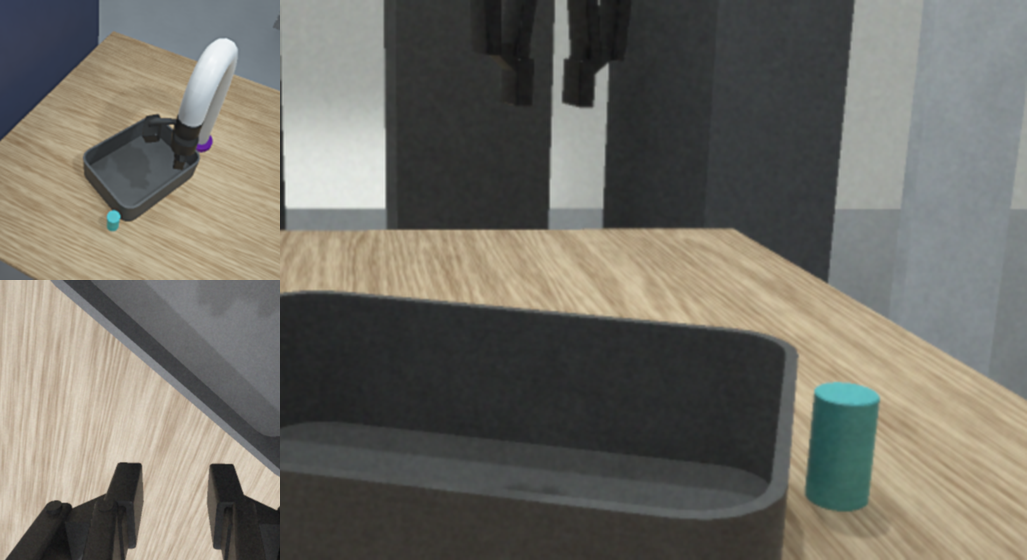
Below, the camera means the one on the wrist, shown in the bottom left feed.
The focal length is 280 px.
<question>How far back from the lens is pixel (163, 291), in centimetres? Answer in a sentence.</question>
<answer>Its depth is about 25 cm.</answer>
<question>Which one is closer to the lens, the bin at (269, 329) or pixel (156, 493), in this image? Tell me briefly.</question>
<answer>Going with the bin at (269, 329).</answer>
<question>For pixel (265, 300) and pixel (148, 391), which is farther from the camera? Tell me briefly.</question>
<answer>Pixel (148, 391).</answer>
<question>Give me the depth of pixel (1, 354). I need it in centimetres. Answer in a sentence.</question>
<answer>It's 30 cm away.</answer>
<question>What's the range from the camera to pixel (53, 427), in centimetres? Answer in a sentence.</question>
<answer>It's roughly 32 cm from the lens.</answer>
